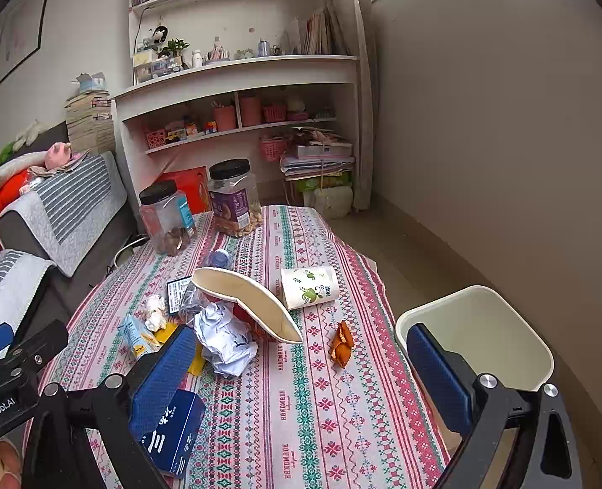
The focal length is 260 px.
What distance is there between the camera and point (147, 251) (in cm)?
61.2

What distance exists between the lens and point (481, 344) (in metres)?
0.393

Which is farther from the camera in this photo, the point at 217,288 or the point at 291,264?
the point at 291,264

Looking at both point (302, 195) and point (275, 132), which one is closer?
point (302, 195)

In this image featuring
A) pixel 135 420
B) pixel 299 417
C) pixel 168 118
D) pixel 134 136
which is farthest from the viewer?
pixel 168 118

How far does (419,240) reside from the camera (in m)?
0.977

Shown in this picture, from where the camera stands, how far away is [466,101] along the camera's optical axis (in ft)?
1.892

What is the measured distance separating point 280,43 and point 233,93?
0.416m

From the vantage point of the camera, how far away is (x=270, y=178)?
58.77 inches

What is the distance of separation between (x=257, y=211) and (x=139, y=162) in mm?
784

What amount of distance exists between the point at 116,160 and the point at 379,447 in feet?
5.165

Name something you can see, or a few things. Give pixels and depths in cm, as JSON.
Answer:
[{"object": "peel", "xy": [340, 344], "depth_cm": 32.2}, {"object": "paper cup", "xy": [309, 287], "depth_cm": 37.5}, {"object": "cream bin", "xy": [475, 338], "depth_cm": 40.7}]

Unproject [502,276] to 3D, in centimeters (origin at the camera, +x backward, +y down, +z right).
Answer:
(-58.4, 8.6, 58.8)

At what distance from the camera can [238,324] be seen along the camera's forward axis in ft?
1.038

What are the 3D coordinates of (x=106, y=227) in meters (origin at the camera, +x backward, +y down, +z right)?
(-0.948, -0.089, -0.896)

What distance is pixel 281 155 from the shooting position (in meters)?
1.274

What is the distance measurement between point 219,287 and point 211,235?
14.75 inches

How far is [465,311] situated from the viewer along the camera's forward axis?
0.403 meters
